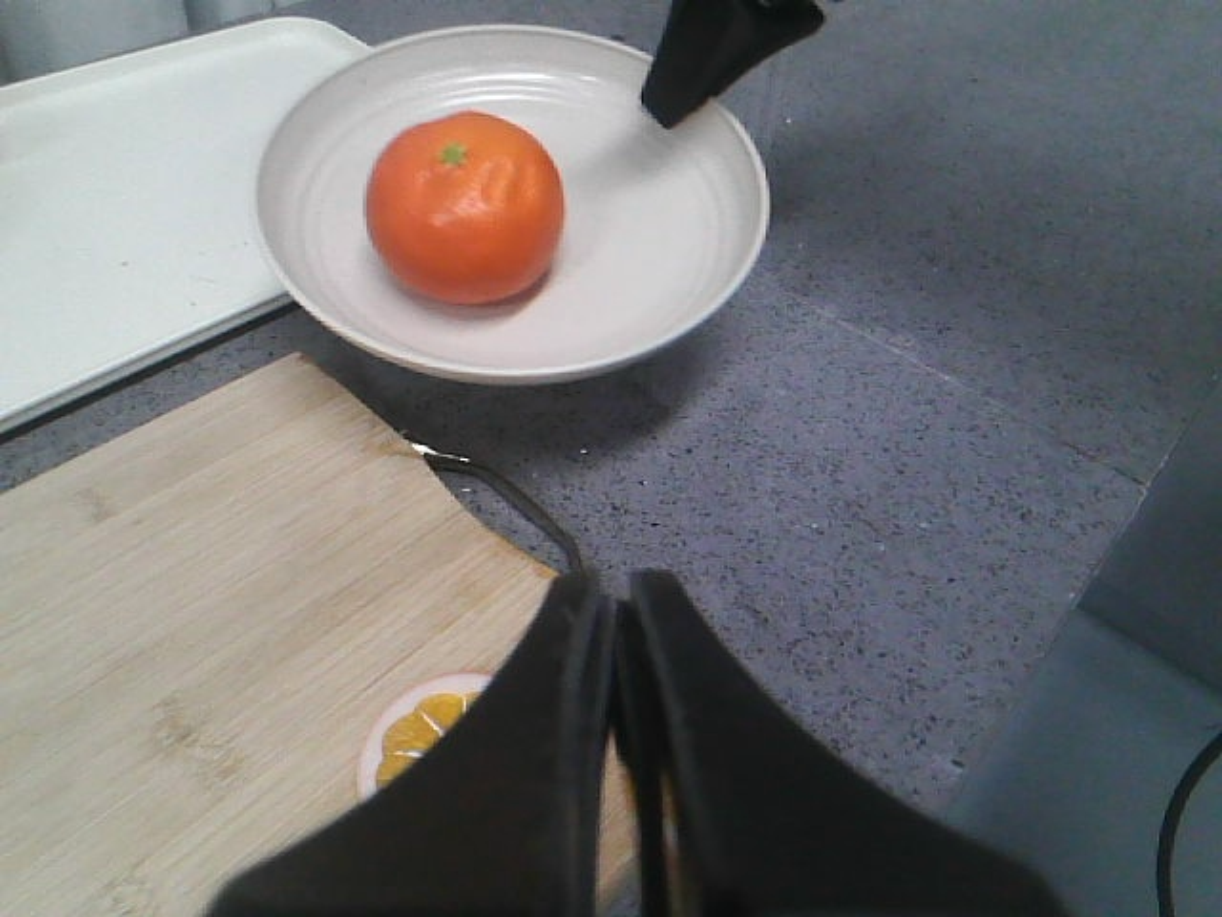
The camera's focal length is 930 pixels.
[request] I'd like to know the width of the orange near [466, 205]. Measure in cm. A rough figure will do. Reply in plain English.
[reply] The orange near [466, 205]: about 7 cm.
[request] Which one is less deep in the scene, the orange near [466, 205] or the tray near [113, 211]? Reply in plain English.
[reply] The orange.
[request] At what distance from the camera does the plate near [650, 251] appear (cm)? A rough figure will do. Reply in plain English.
[reply] Approximately 39 cm.
